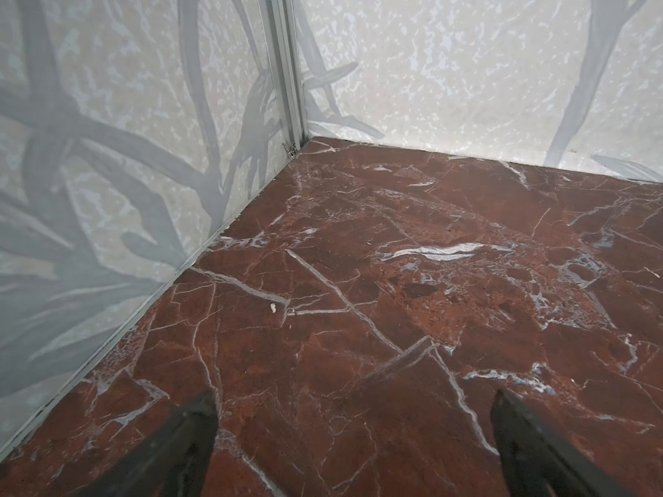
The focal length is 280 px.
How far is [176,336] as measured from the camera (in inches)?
8.72

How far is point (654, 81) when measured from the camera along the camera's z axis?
0.279 m

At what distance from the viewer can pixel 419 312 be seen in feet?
0.703

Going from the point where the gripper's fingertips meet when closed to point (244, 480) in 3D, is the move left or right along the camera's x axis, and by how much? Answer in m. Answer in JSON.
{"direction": "left", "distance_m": 0.053}

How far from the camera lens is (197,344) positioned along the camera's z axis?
215mm

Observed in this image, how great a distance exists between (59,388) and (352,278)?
0.261 m

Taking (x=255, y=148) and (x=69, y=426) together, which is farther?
(x=255, y=148)

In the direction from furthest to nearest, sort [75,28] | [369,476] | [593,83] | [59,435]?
[593,83]
[75,28]
[59,435]
[369,476]

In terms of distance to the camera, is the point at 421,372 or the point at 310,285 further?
the point at 310,285

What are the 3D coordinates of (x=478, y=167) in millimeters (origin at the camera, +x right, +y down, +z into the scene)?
(192, -98, 345)

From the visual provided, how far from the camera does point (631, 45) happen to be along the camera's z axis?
272mm

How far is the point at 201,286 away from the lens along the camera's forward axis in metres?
0.253

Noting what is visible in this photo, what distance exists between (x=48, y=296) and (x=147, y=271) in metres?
0.077

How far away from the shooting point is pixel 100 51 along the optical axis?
9.22 inches

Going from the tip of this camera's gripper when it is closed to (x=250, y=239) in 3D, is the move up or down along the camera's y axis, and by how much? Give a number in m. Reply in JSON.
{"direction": "up", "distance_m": 0.059}

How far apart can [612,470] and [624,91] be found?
0.373m

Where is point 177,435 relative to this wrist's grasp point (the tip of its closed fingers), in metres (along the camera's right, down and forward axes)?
(-0.048, -0.004, -0.016)

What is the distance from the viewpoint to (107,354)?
0.712 feet

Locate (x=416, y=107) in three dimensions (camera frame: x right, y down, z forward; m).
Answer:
(0.125, -0.192, 0.395)

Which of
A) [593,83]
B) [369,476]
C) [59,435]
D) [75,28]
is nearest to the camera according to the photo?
[369,476]

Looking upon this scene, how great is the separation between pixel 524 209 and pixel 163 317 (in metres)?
0.358

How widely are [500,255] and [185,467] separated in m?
0.261

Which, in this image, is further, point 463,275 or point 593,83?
point 593,83

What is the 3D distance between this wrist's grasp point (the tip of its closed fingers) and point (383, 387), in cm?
9.6

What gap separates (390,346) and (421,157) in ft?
0.874

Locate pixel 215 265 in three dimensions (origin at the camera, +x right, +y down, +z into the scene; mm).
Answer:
(-106, 15, 269)

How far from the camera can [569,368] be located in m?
0.174
